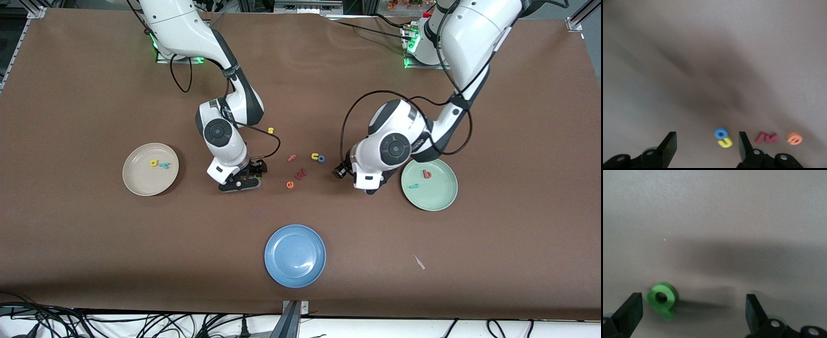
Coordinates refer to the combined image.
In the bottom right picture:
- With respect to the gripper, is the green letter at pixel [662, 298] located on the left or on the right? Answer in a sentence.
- The side of the gripper that the green letter at pixel [662, 298] is on is the left.
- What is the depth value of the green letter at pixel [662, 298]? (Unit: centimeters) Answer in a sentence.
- The z-distance from the camera to the green letter at pixel [662, 298] is 16.5 cm.
